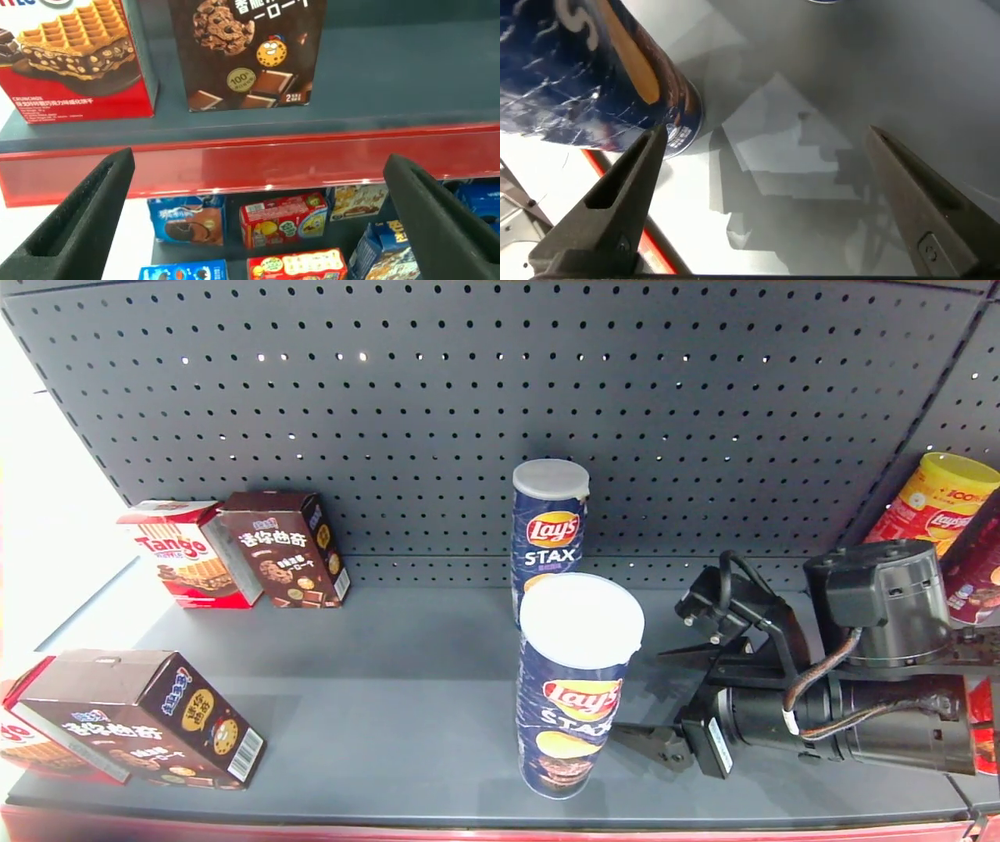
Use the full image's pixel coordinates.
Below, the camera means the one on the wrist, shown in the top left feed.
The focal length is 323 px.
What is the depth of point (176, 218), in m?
0.570
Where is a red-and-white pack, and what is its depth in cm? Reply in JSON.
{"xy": [297, 275], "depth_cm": 49.4}
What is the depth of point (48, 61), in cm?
20.1
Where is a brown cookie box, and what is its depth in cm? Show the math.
Pixel: (248, 49)
Edge pixels: (178, 55), (317, 55)
Apparent span = 317 − 178 = 139 px
Physical span ≈ 9.0 cm
Distance = focal length × physical span ÷ apparent span = 323 × 9.0 ÷ 139 = 20.9 cm
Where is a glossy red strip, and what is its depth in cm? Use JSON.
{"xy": [332, 161], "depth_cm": 23.4}
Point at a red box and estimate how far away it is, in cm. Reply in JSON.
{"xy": [282, 221], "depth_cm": 54.7}
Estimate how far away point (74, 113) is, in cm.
23.3
